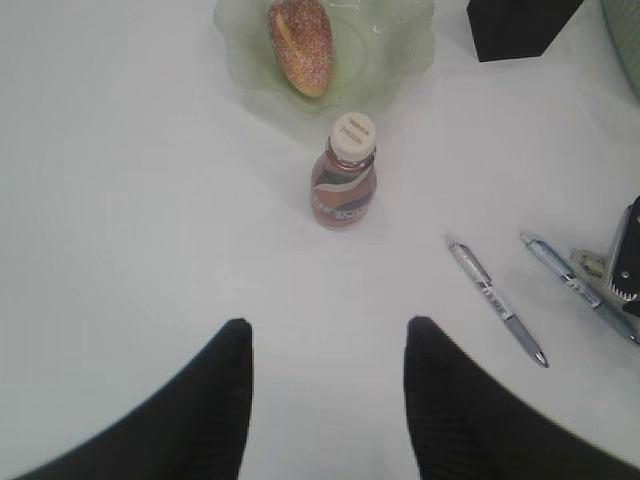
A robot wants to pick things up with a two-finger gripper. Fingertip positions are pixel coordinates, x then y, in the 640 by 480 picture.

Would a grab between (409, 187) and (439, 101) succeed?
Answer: No

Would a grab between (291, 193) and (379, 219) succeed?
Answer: No

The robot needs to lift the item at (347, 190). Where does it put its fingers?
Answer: [[311, 153], [386, 170]]

